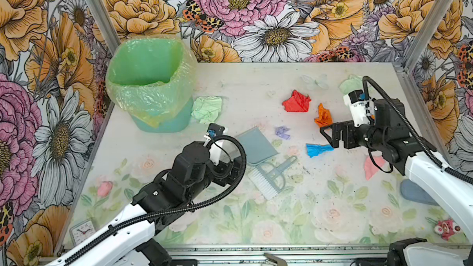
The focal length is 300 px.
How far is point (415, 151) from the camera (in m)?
0.59
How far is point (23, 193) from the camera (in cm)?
71.8
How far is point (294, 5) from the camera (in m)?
1.06
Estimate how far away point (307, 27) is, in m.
1.14
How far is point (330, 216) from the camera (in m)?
0.85
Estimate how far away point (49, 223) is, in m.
0.81
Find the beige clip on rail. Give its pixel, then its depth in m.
(276, 264), 0.754 m
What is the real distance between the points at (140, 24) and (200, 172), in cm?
73.6
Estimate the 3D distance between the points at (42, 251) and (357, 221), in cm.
85.6
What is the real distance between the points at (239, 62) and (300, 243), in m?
0.73
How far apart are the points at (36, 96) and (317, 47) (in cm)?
95.0
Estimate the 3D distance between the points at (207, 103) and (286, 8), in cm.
44.4
